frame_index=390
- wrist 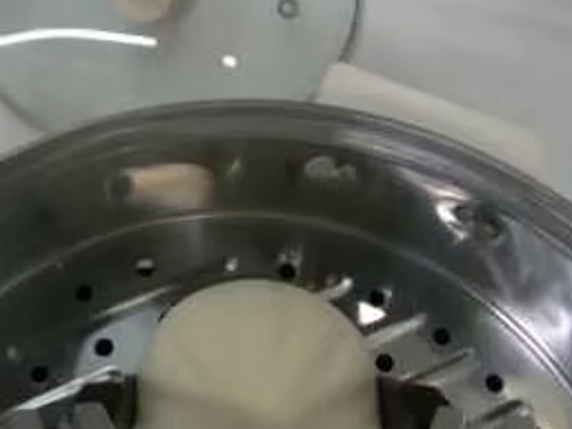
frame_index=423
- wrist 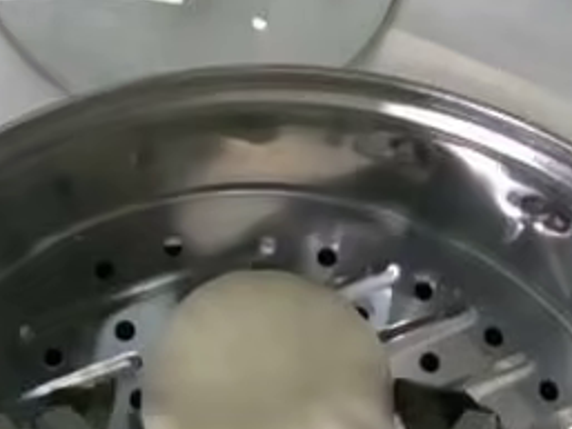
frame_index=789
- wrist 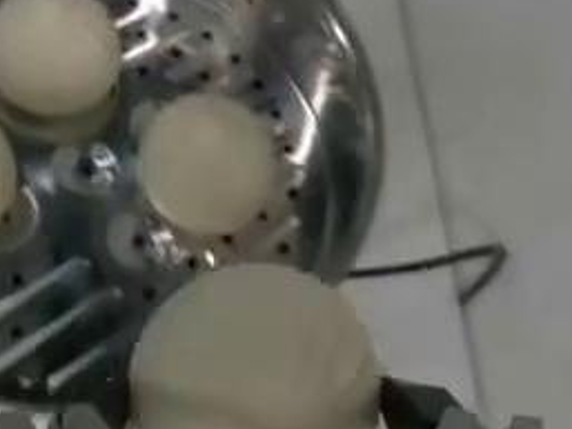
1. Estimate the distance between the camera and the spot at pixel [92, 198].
395 millimeters.
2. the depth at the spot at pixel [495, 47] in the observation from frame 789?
563 millimeters.
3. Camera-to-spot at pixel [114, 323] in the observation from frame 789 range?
370 millimeters.
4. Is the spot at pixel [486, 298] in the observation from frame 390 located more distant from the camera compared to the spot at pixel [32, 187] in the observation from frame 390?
Yes.
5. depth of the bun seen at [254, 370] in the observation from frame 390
232 millimeters.
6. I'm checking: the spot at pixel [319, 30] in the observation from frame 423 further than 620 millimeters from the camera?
No.
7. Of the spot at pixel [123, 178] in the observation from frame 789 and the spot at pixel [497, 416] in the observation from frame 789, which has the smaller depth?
The spot at pixel [123, 178] in the observation from frame 789.
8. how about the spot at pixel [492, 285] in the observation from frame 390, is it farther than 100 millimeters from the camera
Yes.
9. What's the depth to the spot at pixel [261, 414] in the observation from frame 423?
198 millimeters.
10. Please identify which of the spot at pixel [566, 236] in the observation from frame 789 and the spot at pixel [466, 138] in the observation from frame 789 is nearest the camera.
The spot at pixel [566, 236] in the observation from frame 789.
